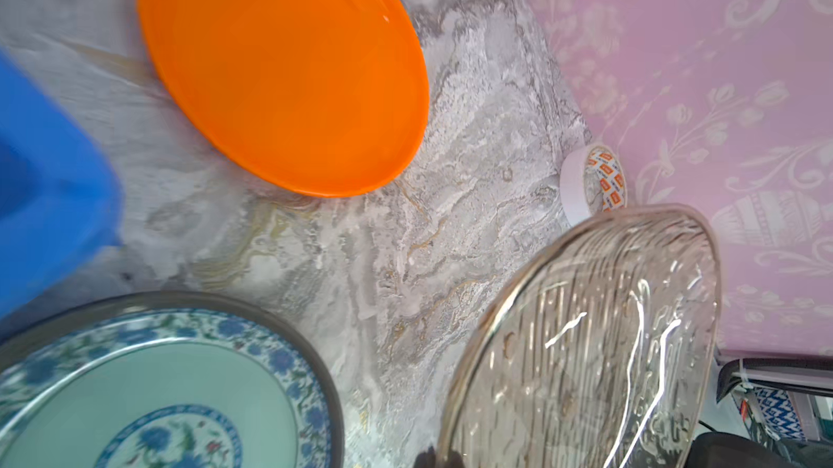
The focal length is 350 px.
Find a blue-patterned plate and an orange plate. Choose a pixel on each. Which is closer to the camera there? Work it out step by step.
Blue-patterned plate: pixel (143, 451), depth ≈ 15.1 cm
Orange plate: pixel (285, 45), depth ≈ 20.0 cm
Comparison: 15.1 < 20.0
Closer: blue-patterned plate
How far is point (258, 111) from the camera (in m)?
0.187
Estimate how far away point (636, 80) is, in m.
0.397
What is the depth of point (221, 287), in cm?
17.6
